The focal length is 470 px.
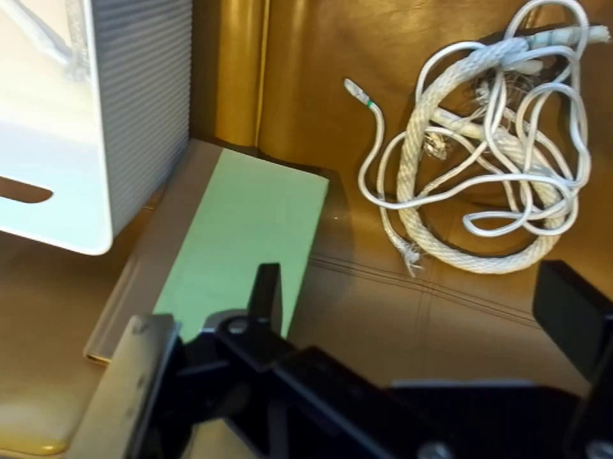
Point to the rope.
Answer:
(509,146)

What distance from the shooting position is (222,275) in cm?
40.4

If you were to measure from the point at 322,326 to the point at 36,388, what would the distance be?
0.804 feet

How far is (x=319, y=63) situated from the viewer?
0.434 m

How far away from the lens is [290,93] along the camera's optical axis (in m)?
0.453

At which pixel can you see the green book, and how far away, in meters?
[244,223], 0.432 meters

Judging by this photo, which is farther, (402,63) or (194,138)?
(194,138)

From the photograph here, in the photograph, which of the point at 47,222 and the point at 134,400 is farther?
the point at 47,222

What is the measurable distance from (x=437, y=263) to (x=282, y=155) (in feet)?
0.672

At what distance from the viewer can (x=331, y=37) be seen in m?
0.420

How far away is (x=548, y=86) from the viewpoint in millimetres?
387

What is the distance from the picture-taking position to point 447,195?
455 millimetres

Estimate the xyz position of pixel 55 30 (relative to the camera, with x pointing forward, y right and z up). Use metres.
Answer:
(0.466, -0.243, 0.194)

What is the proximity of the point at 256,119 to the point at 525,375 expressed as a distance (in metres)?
0.370

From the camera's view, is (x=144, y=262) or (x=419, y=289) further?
(x=419, y=289)

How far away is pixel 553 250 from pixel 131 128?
0.417 m

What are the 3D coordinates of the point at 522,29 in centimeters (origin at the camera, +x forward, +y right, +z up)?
(38.6, 18.2, 16.9)

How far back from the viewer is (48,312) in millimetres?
429

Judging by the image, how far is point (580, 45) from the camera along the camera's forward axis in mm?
372
